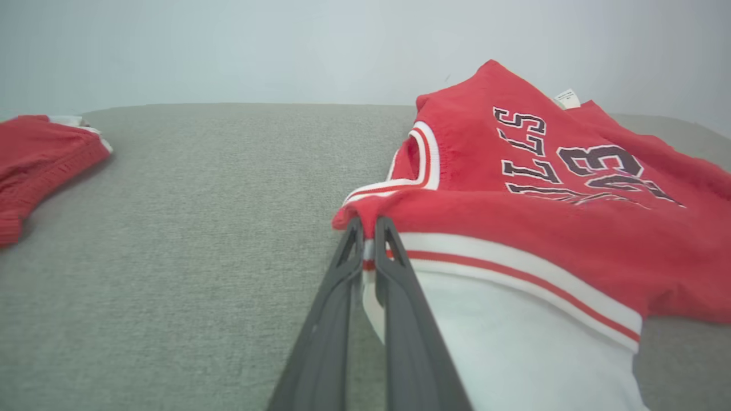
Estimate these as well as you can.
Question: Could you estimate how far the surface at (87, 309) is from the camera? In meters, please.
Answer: 0.138 m

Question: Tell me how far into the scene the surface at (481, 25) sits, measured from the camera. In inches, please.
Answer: 19.2 in

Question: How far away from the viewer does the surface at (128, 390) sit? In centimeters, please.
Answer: 11.6 cm

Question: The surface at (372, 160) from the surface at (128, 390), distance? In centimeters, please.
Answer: 21.5 cm

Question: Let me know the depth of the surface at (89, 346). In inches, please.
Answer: 5.0 in

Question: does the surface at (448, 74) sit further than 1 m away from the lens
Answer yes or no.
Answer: no

